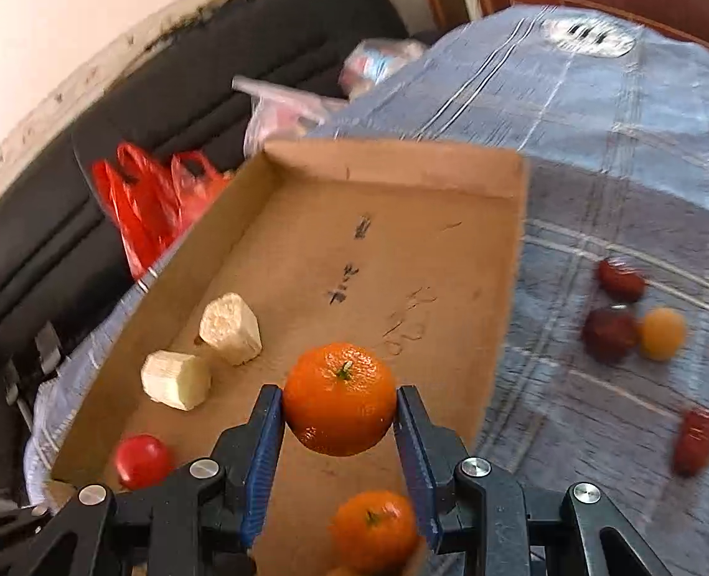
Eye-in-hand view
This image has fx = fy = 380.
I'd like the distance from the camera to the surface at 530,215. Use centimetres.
approximately 21.8 cm
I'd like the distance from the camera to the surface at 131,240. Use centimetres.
approximately 83.7 cm
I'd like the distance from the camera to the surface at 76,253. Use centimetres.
approximately 87.3 cm
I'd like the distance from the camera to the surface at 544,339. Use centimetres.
approximately 17.1 cm
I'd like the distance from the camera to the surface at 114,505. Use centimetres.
approximately 6.0 cm
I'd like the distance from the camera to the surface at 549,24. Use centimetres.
approximately 36.8 cm
